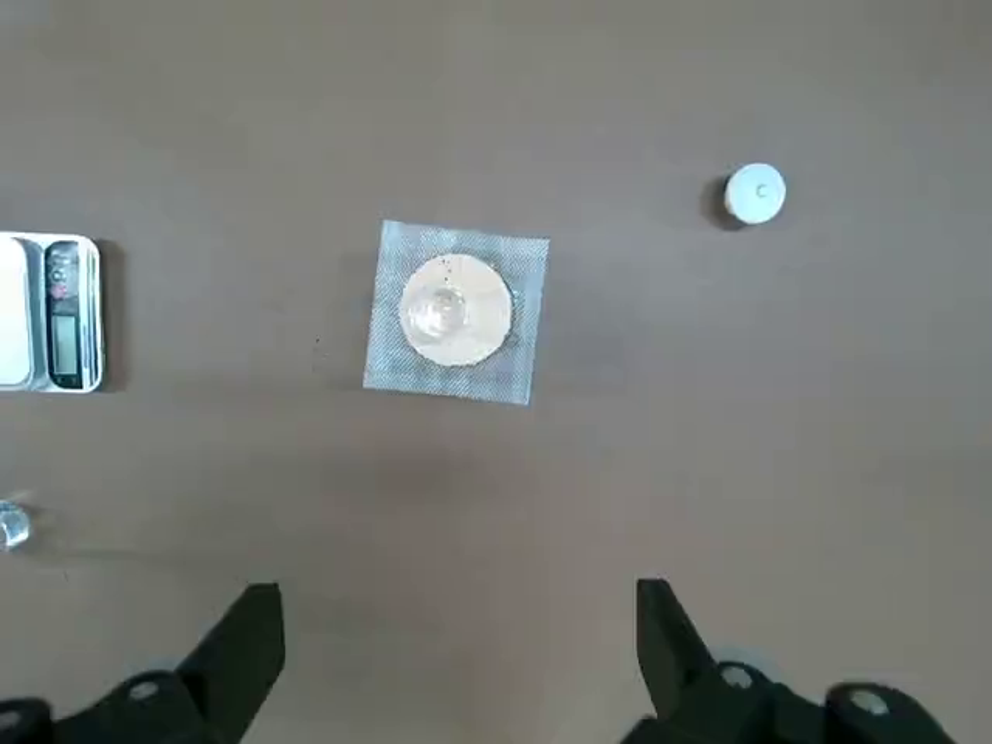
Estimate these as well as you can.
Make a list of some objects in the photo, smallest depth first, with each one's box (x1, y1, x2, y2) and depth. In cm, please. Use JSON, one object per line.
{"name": "white round cap", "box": [400, 254, 512, 366], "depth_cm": 44.3}
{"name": "blue mesh square", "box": [363, 222, 549, 405], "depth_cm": 45.4}
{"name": "white round cap", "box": [725, 163, 786, 225], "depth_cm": 53.0}
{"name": "digital pocket scale", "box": [0, 232, 104, 394], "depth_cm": 56.3}

